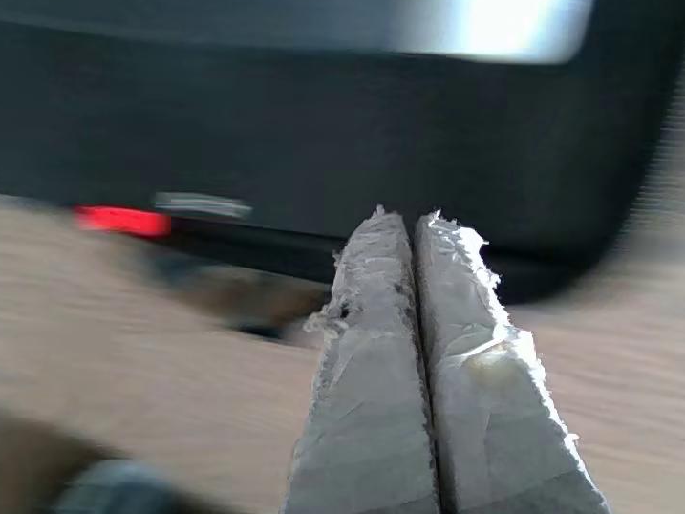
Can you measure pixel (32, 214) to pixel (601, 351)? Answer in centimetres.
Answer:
About 40.6 cm.
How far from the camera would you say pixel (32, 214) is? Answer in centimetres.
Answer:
About 43.8 cm.
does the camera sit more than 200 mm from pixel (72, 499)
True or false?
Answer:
True.
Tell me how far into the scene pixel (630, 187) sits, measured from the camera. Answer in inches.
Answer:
About 13.6 in.
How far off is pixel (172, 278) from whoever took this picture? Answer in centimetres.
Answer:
About 44.9 cm.
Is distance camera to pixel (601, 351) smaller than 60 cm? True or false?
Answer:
True.
